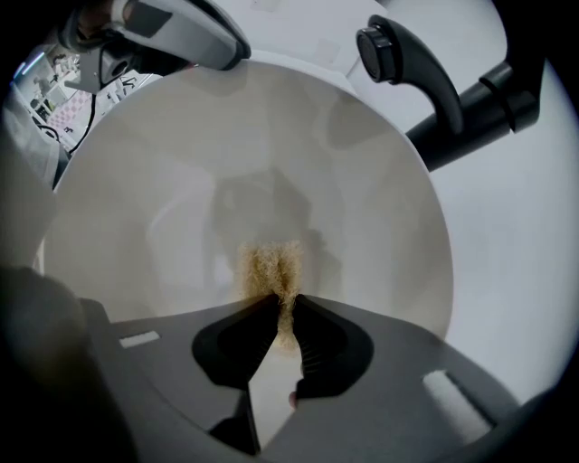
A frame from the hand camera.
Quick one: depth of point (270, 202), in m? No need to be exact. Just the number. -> 0.10
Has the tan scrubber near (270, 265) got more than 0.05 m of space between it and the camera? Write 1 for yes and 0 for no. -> 1
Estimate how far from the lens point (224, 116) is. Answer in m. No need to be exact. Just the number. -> 0.08
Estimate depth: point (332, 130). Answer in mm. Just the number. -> 78
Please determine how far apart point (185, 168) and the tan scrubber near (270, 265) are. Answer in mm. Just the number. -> 107
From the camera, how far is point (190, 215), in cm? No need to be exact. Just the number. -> 10
